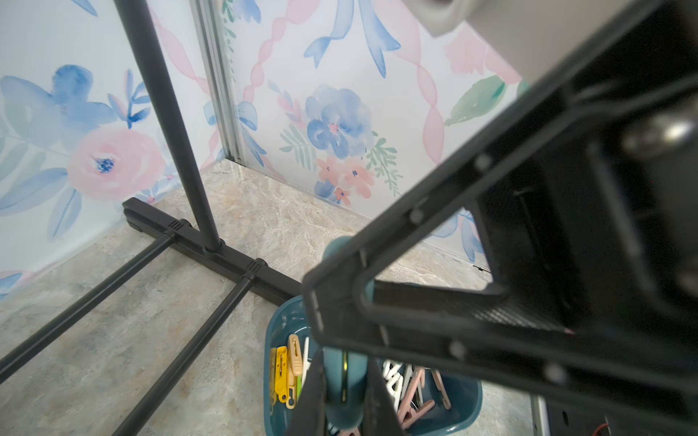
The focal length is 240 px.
[request] Depth reading at the spot at pixel (233, 368)? (in millimeters)
[reply] 321mm
[request] Find the depth of the teal clothespin near (345, 377). (in millimeters)
[reply] 80mm
[request] please estimate depth for the spot at pixel (147, 229)
(in millimeters)
[reply] 422mm
[request] distance from camera to the spot at pixel (232, 208)? (in millimeters)
[reply] 506mm
[request] closest to cam between the spot at pixel (257, 122) and the spot at pixel (372, 121)?
[reply] the spot at pixel (372, 121)
